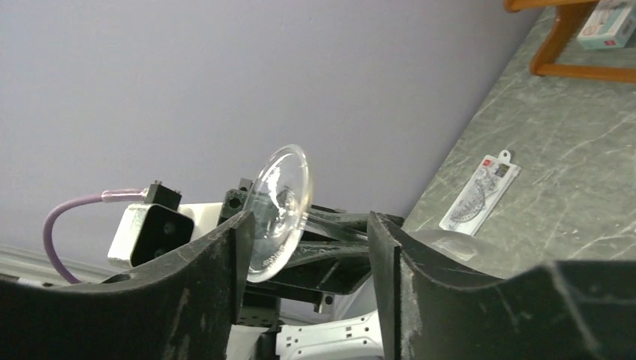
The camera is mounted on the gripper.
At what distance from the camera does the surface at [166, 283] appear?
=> In camera coordinates, the surface at [166, 283] has a depth of 6.8cm.
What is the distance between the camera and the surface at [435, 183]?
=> From the lens, the surface at [435, 183] is about 74.0cm away.
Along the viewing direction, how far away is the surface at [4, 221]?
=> The photo places the surface at [4, 221] at a depth of 54.3cm.
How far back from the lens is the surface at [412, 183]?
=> The distance from the camera to the surface at [412, 183] is 76.7cm.
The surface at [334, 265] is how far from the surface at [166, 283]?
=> The 3D distance between the surface at [166, 283] and the surface at [334, 265] comes to 15.5cm.
